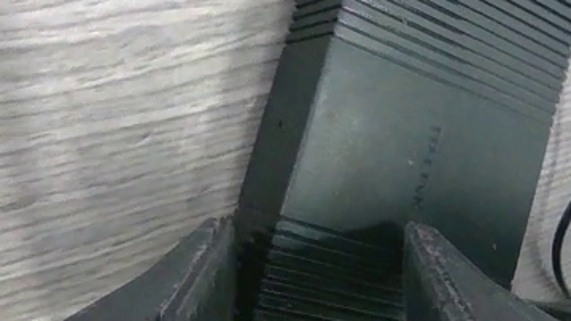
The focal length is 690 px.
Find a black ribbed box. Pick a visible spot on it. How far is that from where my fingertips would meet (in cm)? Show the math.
Where the fingertips would meet: pixel (319, 239), depth ≈ 14.9 cm
Black ribbed box: pixel (403, 135), depth ≈ 15.0 cm
Ahead = object depth - fingertip depth = 15.0 - 14.9 = 0.1 cm
Right of the fingertips ≈ 1.8 cm
Down from the fingertips ≈ -2.2 cm
Distance = √(ahead² + right² + down²) = √(0.1² + 1.8² + (-2.2)²) = 2.8 cm
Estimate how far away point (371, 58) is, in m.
0.146
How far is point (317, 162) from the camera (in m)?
0.141
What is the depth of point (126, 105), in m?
0.147
